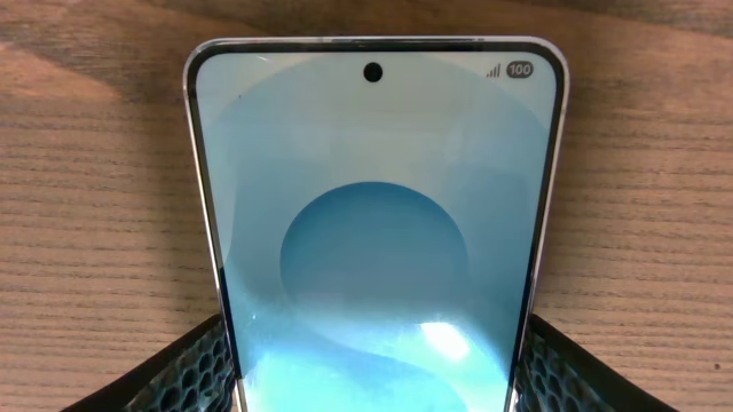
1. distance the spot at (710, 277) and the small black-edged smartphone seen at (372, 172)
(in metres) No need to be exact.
0.09 metres
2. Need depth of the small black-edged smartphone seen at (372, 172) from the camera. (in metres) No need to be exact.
0.07 metres
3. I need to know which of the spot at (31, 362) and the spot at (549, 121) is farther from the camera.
the spot at (31, 362)
